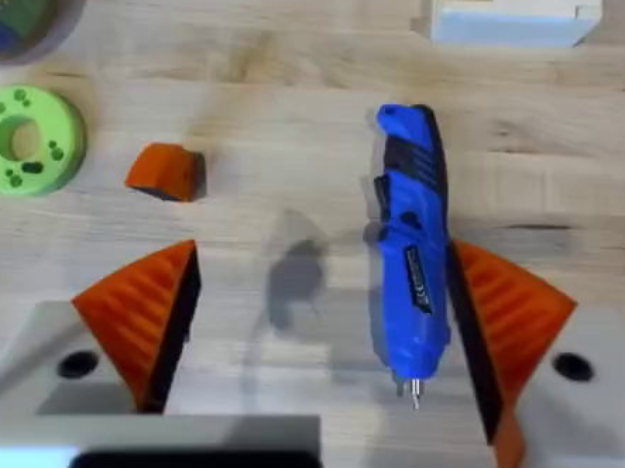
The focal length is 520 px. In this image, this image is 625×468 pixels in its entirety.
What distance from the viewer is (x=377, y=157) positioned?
416 mm

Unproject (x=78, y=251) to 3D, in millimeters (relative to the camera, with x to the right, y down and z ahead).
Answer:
(-190, 14, 419)

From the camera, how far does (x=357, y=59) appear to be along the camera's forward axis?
421 mm

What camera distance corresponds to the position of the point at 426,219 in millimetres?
374

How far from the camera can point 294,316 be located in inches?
16.21

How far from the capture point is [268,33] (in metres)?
0.424

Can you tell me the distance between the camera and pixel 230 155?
41.9 cm

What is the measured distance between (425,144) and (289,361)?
0.198 metres

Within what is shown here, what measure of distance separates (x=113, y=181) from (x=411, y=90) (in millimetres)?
254

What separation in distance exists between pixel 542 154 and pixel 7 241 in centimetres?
43.9

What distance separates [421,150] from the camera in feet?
1.242

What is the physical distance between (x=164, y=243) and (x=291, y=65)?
17.8 cm

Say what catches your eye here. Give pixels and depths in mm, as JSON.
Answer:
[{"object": "pale box", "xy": [511, 16], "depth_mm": 370}, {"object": "small orange block", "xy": [167, 171], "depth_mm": 354}, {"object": "lime-green disc", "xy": [26, 138], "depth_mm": 421}, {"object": "blue screwdriver", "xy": [408, 248], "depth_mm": 371}]

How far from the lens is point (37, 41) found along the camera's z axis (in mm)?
423

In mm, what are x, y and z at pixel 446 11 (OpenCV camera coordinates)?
(98, -163, 375)
